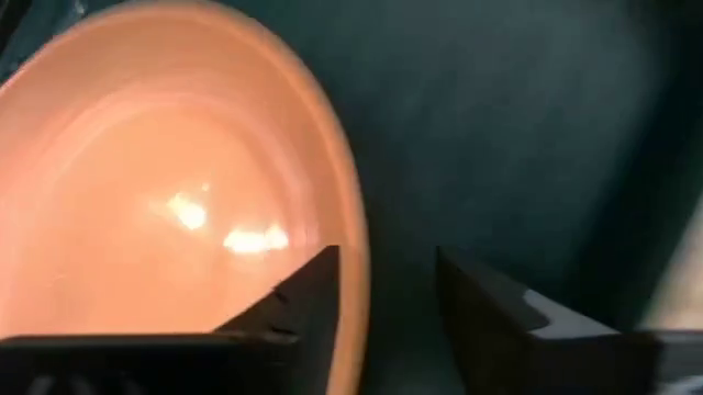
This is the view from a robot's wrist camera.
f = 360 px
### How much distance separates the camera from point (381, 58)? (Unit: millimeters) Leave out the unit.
158

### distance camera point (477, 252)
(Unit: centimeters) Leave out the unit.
12.7

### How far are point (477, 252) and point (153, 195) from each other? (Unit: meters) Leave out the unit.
0.133

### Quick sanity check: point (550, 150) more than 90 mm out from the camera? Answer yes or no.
Yes

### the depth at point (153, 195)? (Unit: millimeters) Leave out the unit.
149

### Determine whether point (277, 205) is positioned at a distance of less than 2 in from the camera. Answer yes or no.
No

